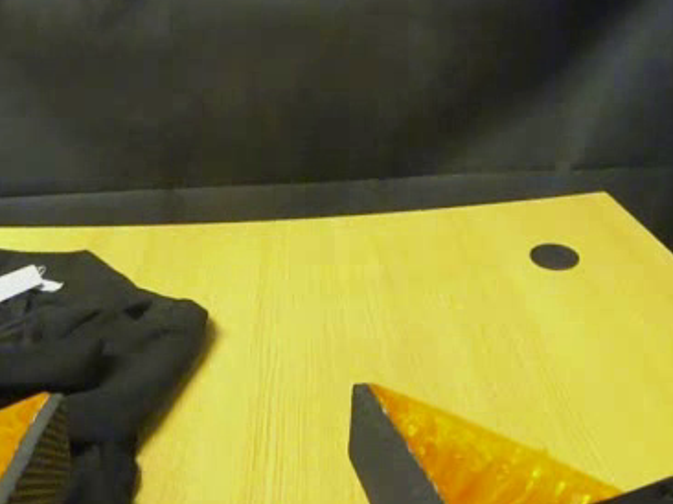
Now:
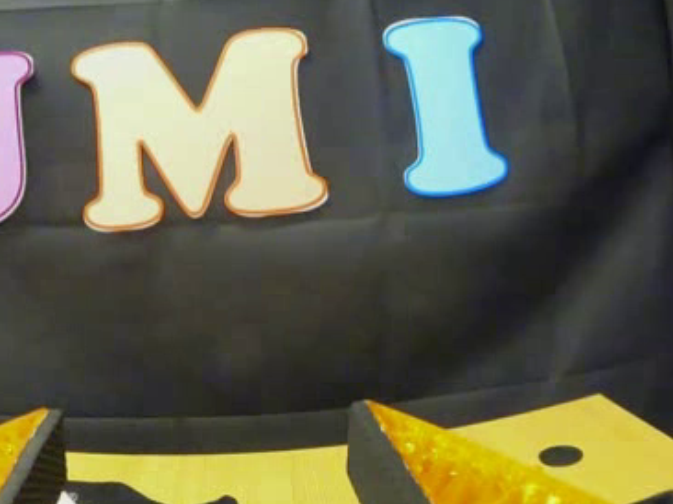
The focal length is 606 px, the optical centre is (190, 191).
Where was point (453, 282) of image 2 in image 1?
[446, 44]
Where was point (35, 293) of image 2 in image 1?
[14, 61]
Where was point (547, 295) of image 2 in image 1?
[551, 70]
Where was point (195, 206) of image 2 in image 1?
out of view
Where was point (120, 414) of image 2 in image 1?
[103, 188]
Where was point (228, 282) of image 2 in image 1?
[208, 36]
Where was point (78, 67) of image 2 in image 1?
out of view
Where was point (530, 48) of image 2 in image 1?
out of view
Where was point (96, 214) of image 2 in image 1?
out of view
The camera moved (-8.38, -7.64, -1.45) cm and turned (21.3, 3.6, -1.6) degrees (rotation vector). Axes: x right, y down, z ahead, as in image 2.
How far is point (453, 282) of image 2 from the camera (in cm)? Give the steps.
In image 1: (446, 44)
Lens distortion: too large to triangulate
Estimated depth: about 84.2 cm
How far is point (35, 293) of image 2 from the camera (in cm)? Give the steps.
In image 1: (14, 61)
Lens distortion: too large to triangulate
Estimated depth: about 89.9 cm
